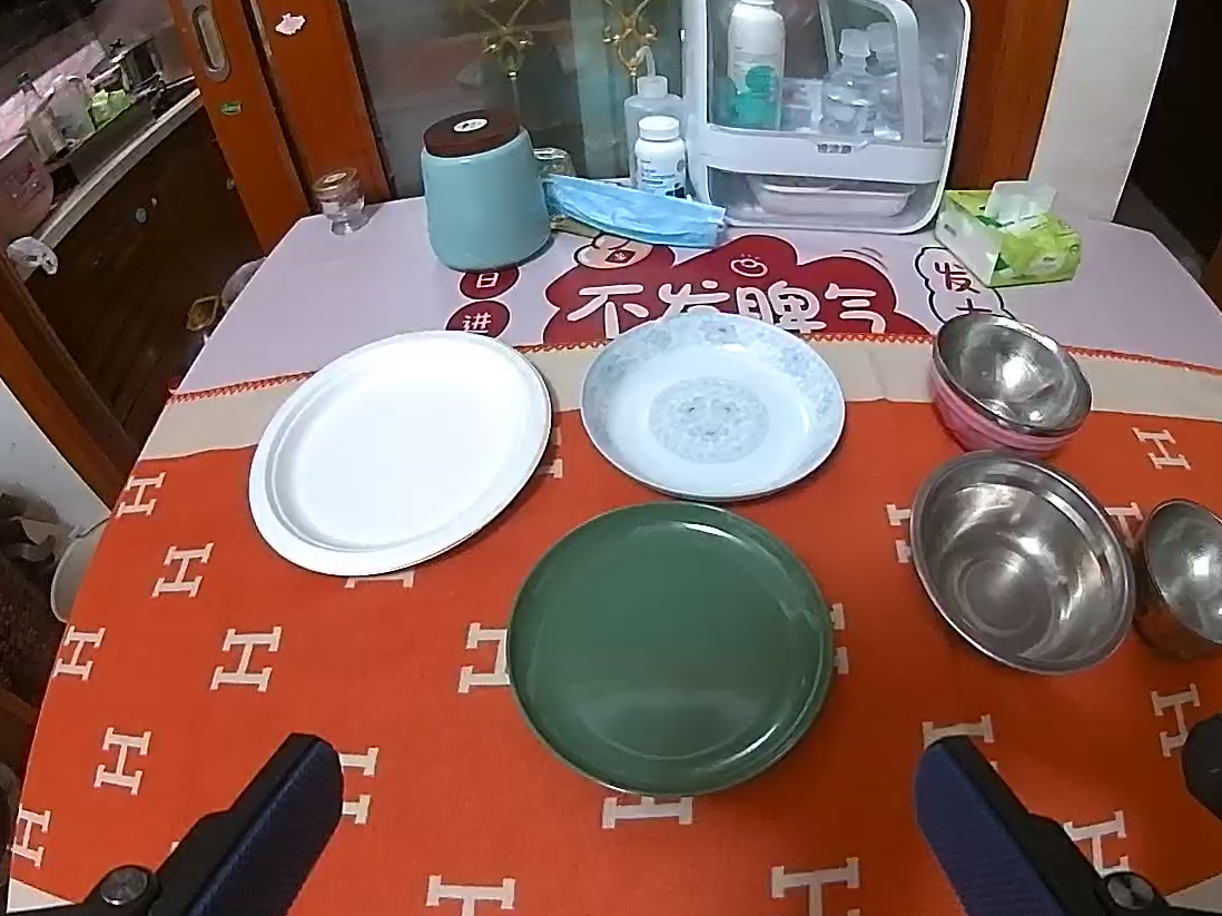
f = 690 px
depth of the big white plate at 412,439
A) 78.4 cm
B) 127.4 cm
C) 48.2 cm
C
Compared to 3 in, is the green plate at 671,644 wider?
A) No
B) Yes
B
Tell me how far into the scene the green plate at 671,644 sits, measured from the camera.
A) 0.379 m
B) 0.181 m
A
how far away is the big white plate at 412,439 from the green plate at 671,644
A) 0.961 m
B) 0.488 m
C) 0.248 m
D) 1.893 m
C
